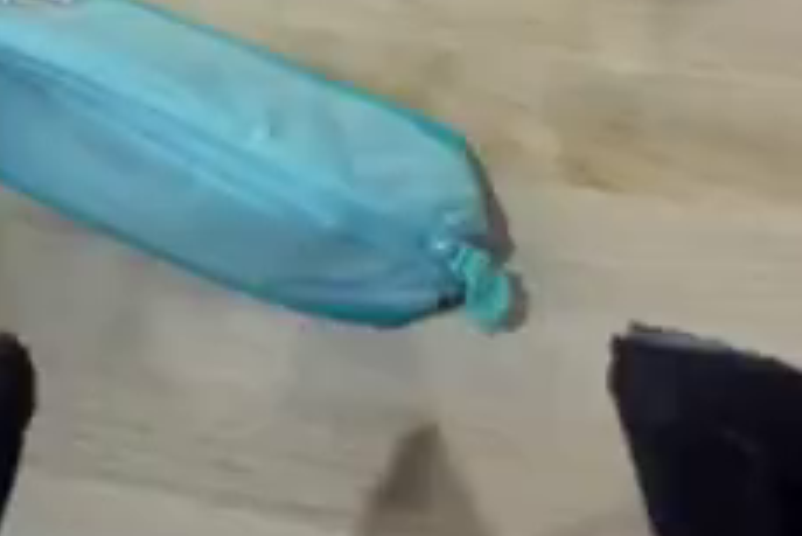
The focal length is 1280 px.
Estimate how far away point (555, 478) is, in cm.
44.5
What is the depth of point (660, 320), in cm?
45.0
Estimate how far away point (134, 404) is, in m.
0.476
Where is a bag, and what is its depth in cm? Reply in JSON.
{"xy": [232, 162], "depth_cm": 39.0}
